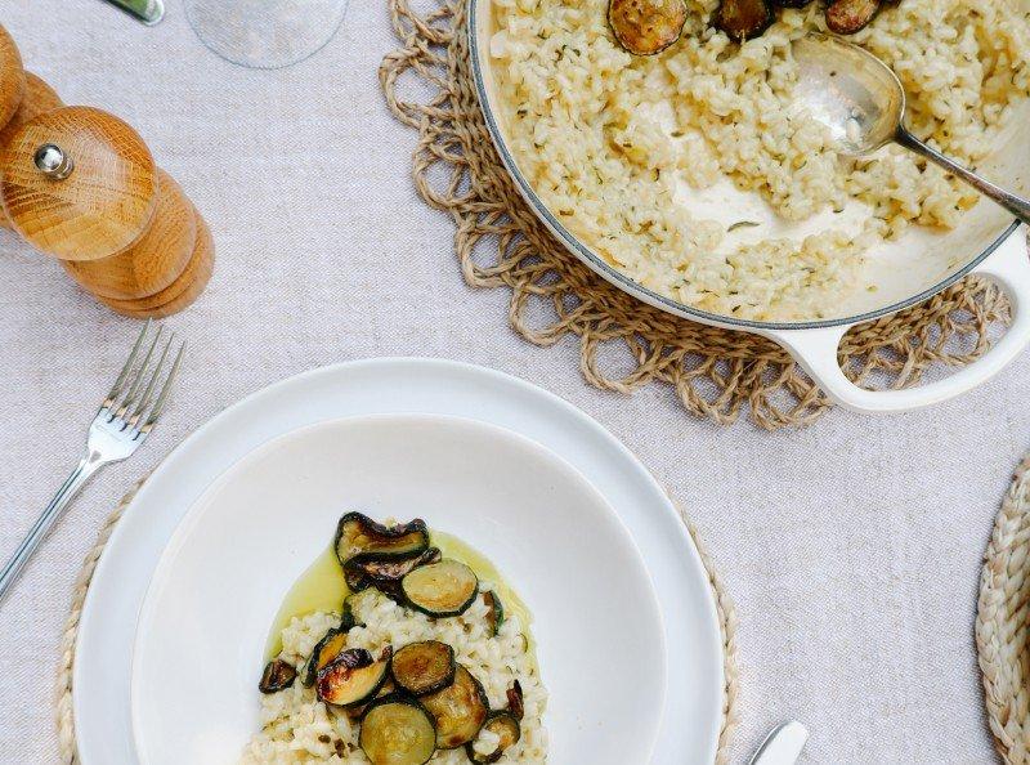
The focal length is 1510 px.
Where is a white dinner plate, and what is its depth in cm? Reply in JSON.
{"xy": [398, 484], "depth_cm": 68.9}
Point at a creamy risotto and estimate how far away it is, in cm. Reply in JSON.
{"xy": [401, 660], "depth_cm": 65.5}
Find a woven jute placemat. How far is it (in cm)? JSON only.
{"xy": [113, 518], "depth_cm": 67.2}
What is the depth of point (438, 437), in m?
0.666
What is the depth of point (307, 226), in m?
0.712
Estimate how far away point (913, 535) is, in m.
0.728
